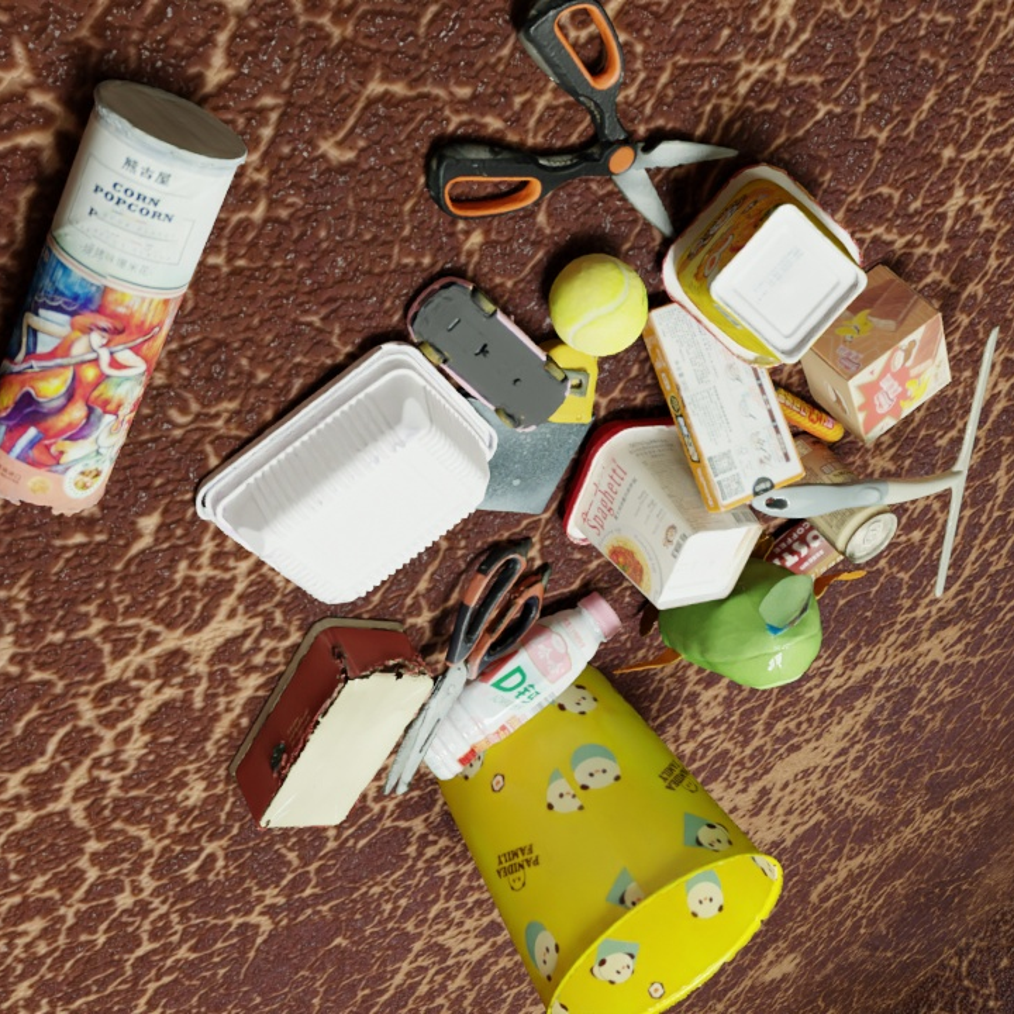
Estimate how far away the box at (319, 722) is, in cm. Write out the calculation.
Endpoints: (396, 622), (268, 827)
Real size ≈ 18.4 cm
Size in the image = sqrt((396 - 268)^2 + (827 - 622)^2) = 242 px
Focal length ≈ 1290 px
Distance from the camera = focal length * real size / size in the image = 1290 * 18.4 / 242 = 98.1 cm
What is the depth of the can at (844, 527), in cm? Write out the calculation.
Endpoints: (795, 437), (895, 536)
Real size ≈ 12.2 cm
Size in the image = sqrt((895 - 795)^2 + (536 - 437)^2) = 141 px
Distance from the camera = focal length * real size / size in the image = 1290 * 12.2 / 141 = 111.6 cm
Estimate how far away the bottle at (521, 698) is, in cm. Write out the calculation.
Endpoints: (427, 766), (609, 606)
Real size ≈ 20.3 cm
Size in the image = sqrt((609 - 427)^2 + (766 - 606)^2) = 242 px
Distance from the camera = focal length * real size / size in the image = 1290 * 20.3 / 242 = 108.2 cm
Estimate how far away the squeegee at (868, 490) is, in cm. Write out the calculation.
Endpoints: (752, 505), (998, 330)
Real size ≈ 24.0 cm
Size in the image = sqrt((998 - 752)^2 + (505 - 330)^2) = 302 px
Distance from the camera = focal length * real size / size in the image = 1290 * 24.0 / 302 = 102.5 cm
